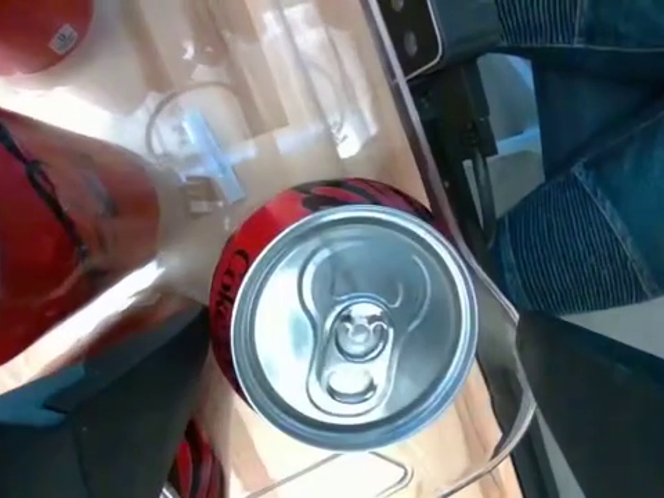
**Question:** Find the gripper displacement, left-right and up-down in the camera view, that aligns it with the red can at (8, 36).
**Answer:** Move the gripper 0.119 m to the left and 0.073 m up.

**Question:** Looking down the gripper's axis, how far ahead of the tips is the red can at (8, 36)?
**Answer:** Still 0.071 m.

